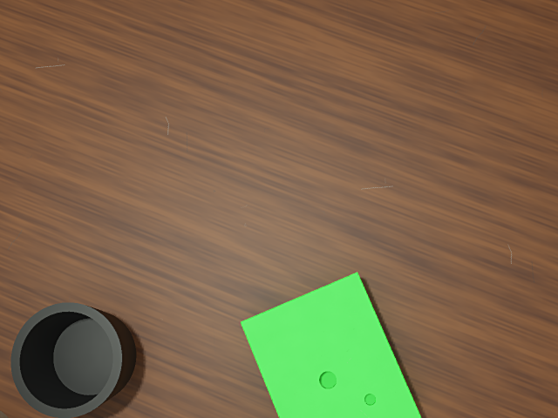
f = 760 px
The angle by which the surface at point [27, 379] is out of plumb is 5°.
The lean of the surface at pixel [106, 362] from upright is 90°.
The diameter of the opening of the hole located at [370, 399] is 0.2 inches.
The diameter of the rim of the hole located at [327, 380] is 0.3 inches.
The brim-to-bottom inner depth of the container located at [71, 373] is 1.4 inches.
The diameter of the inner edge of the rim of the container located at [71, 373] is 1.8 inches.
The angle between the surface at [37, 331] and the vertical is 5°.
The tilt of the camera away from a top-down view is 10°.
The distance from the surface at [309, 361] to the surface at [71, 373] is 5.1 inches.
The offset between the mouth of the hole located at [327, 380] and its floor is 0.2 inches.
